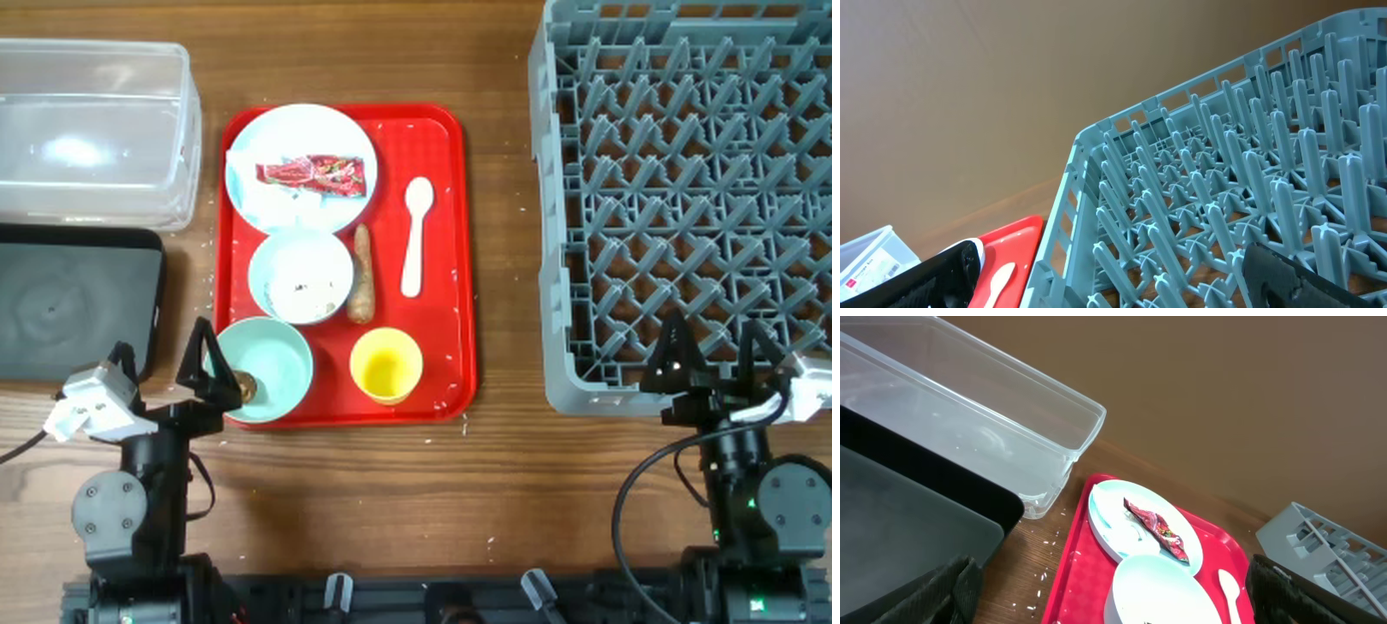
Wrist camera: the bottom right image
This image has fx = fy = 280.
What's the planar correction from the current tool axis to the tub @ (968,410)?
148 mm left and 4 mm up to line up with the tub @ (968,410).

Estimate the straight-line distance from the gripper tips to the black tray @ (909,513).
Around 256 mm to the black tray @ (909,513).

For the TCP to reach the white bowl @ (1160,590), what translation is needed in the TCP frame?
It needs 51 mm right, 174 mm down and 140 mm forward.

